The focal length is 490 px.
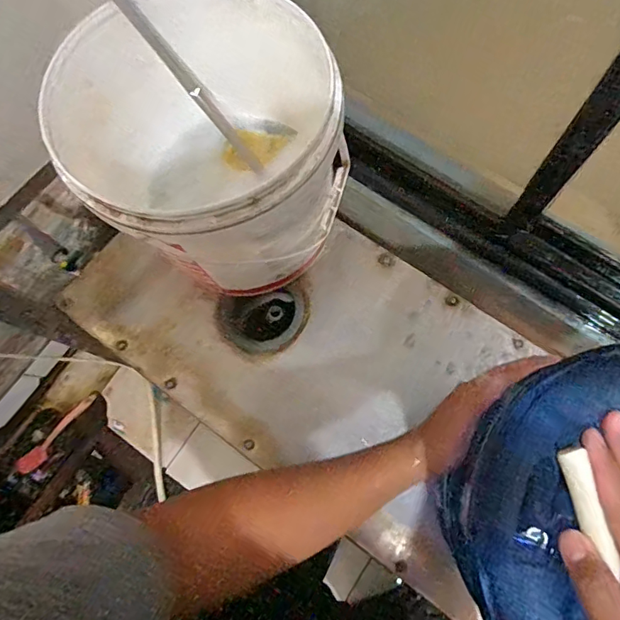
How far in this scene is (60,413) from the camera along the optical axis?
1490 millimetres

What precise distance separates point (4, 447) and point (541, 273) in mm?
1439

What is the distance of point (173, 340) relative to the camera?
745mm

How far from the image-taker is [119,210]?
1.575 ft

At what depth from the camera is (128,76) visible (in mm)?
609

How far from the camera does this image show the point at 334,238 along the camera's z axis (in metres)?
0.753

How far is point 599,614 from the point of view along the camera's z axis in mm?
248

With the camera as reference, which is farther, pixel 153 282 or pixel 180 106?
pixel 153 282

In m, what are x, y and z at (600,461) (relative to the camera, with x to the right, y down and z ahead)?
(0.171, 0.089, 0.279)

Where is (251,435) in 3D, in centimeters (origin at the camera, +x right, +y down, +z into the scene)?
(-7.8, 17.2, 70.4)

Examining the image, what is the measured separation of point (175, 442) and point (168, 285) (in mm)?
767

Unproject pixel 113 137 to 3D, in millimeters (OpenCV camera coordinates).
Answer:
(-255, -226, 643)

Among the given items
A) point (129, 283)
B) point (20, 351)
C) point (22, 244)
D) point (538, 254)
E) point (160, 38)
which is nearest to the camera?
point (160, 38)

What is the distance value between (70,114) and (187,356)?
35.1 cm

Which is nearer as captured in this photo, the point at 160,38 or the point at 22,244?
the point at 160,38

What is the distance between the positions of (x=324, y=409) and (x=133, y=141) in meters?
0.454

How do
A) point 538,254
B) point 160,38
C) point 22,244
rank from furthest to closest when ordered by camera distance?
point 22,244 > point 538,254 > point 160,38

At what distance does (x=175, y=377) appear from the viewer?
73.1 cm

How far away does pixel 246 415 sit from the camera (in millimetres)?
713

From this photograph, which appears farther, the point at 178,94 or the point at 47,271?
the point at 47,271

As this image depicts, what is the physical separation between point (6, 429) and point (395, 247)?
4.022 feet

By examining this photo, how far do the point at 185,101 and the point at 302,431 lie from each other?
495mm

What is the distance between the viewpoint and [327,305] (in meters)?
0.739
